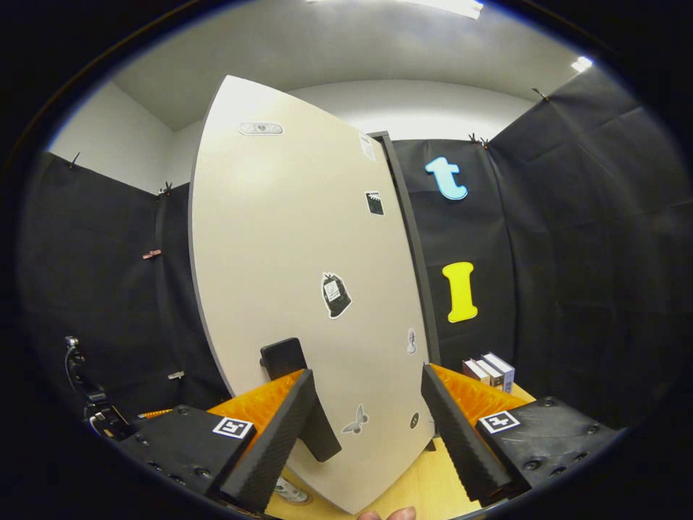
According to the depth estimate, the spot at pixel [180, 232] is 722 millimeters from the camera.
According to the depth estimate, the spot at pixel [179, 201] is 854 millimeters from the camera.
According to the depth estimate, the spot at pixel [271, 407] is 86 millimeters from the camera.
